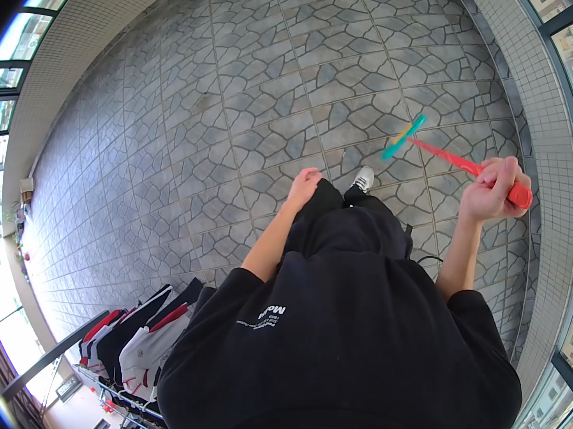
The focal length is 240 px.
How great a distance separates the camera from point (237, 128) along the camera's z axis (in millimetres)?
1589

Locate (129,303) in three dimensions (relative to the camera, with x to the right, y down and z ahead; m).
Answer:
(-1.979, 1.046, 2.342)

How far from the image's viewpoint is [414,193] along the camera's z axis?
53.57 inches

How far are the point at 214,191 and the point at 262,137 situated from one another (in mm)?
537

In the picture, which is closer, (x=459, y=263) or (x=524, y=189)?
(x=524, y=189)

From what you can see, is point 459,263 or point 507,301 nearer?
point 459,263

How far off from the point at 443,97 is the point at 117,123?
9.470 feet

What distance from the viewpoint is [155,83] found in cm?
165.2

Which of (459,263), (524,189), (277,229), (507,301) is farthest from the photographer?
(507,301)

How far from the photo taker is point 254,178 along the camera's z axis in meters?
1.63

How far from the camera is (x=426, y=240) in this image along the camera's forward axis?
1.38 metres

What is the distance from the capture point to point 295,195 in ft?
2.02

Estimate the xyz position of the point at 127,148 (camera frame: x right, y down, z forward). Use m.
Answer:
(-1.560, -0.633, 1.884)

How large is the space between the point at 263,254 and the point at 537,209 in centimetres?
192.7

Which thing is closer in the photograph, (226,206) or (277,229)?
(277,229)

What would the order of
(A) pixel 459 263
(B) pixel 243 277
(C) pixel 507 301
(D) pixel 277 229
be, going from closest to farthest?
(A) pixel 459 263 → (B) pixel 243 277 → (D) pixel 277 229 → (C) pixel 507 301

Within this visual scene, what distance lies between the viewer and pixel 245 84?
149.6 centimetres

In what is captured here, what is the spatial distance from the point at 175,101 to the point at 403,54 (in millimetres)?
1743

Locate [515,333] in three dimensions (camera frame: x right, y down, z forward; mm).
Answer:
(1996, 1075, 1182)

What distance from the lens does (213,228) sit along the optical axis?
1783 mm

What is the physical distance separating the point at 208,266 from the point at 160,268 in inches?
24.38

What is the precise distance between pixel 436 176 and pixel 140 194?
2.41m

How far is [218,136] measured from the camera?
1.64m
